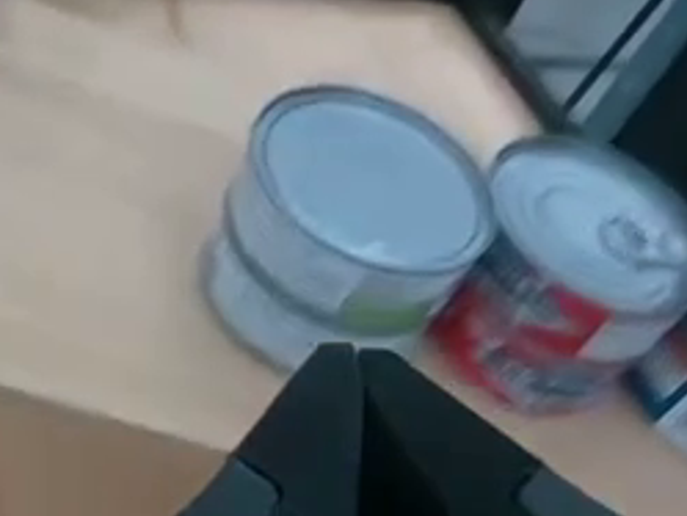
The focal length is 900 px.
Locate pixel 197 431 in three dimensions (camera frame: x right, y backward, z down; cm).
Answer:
(-4.6, -27.5, 5.4)

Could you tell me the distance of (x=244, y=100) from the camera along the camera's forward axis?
382 mm

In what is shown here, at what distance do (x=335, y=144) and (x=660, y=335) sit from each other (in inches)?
5.13

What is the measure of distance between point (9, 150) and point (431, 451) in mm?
276

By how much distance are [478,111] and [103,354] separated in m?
0.527

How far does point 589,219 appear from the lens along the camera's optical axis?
0.315 meters

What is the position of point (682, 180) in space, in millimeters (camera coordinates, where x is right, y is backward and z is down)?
(598, -1626, -138)

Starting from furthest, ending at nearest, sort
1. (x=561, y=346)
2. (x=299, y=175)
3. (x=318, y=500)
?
(x=561, y=346) > (x=299, y=175) > (x=318, y=500)

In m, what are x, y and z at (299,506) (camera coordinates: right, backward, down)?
(-0.003, -0.066, 0.018)

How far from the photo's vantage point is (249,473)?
7.1cm

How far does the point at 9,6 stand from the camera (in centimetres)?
36.8

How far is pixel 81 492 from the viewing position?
0.401m

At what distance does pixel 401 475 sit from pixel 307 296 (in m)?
0.200

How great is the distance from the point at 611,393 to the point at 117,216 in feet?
0.663

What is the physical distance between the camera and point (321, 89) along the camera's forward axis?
303mm

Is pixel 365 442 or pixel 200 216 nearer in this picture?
pixel 365 442

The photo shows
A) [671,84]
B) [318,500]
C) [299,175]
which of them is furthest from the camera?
[671,84]

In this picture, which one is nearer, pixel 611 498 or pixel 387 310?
pixel 387 310

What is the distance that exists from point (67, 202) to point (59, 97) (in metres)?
0.055

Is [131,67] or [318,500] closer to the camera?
[318,500]

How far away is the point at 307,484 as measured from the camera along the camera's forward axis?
6.9 centimetres

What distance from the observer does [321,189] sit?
0.892 ft

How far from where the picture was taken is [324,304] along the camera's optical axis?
0.280m
